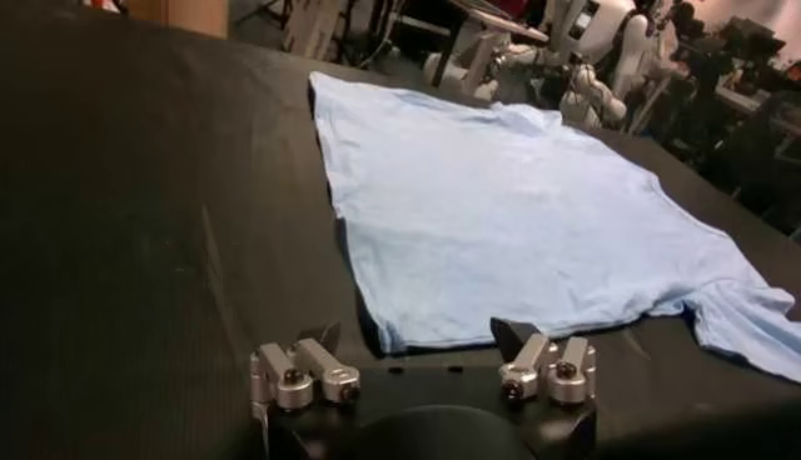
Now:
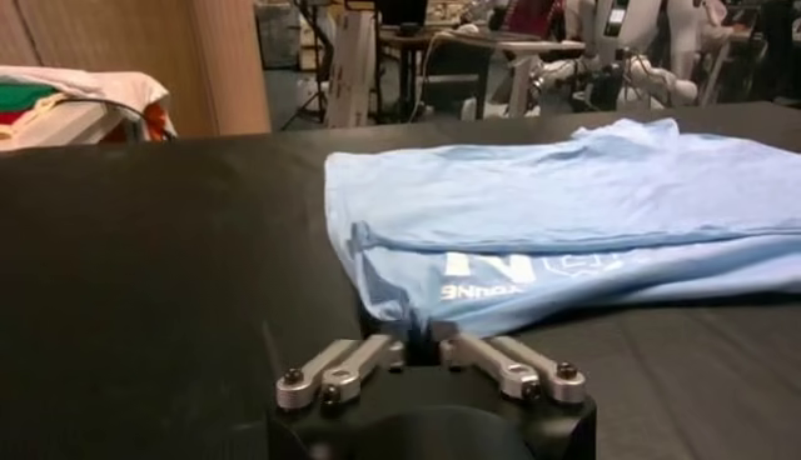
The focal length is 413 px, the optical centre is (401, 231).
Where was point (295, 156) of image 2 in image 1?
[250, 71]
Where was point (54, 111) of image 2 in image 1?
out of view
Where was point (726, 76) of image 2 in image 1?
[658, 107]
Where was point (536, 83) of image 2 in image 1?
[497, 59]
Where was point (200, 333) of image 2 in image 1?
[150, 201]
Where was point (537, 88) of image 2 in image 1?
[497, 64]
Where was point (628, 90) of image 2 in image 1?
[570, 94]
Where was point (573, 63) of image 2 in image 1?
[536, 51]
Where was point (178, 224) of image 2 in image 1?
[133, 106]
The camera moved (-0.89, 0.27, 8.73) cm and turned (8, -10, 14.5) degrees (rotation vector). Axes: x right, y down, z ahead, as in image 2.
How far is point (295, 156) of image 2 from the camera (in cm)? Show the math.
In image 1: (250, 71)
Lens distortion: small
Without the rotation = (250, 71) rotated by (-8, 10, -14.5) degrees = (306, 170)
Disparity in y = 170 - 156 = 14 px
Pixels from centre = 170 - 231 = -61 px
Depth = (focal length * move down - pixels from centre * move ahead) / disparity = (413 * 0.27 - (-61) * 8.73) / 14 = (111.51 - (-532.53)) / 14 = 644.04 / 14 = 46.0 cm
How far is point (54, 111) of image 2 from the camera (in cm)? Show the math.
In image 1: out of view, so can't triangulate
Depth ≈ 62.2 cm
